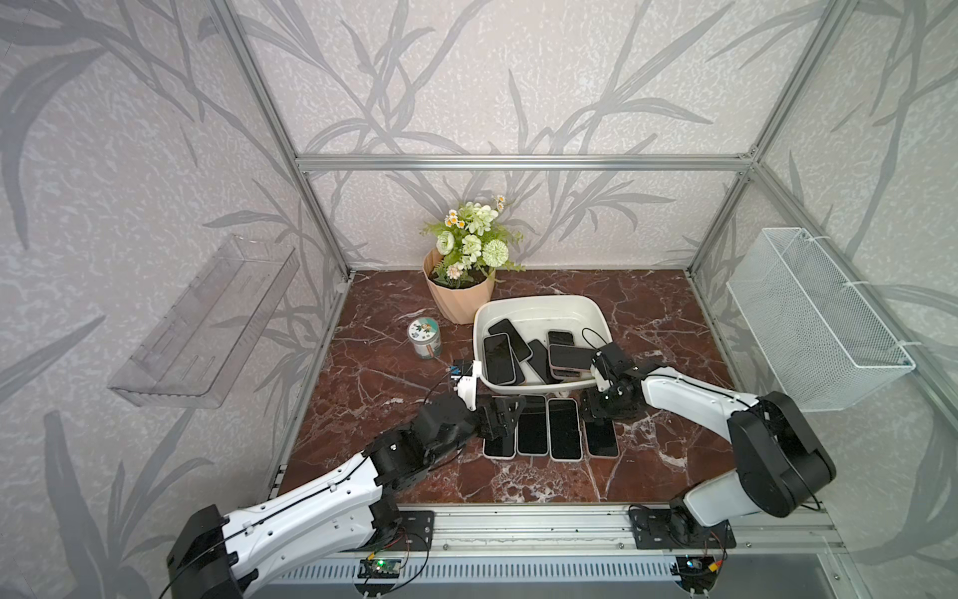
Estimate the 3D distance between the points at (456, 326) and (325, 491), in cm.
62.8
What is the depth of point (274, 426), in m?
0.902
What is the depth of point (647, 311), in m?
1.124
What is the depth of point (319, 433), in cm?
88.0
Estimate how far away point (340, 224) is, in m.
1.123
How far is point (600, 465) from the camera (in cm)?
83.3
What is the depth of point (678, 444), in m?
0.868
